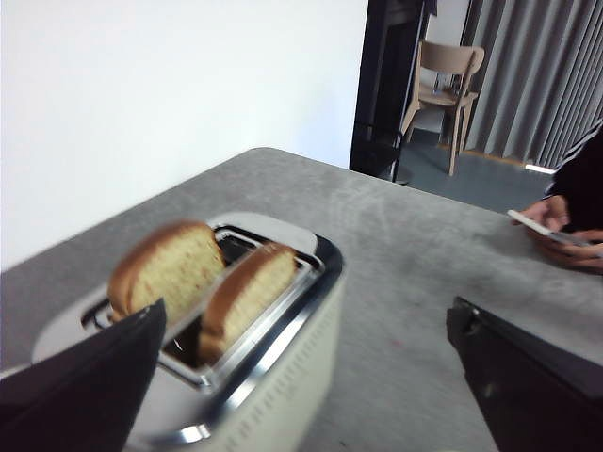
Along its own axes, the gripper should go toward the toaster near x=283, y=395 by 2.0 cm left and 17.2 cm down.
The toaster near x=283, y=395 is at a depth of 33.8 cm.
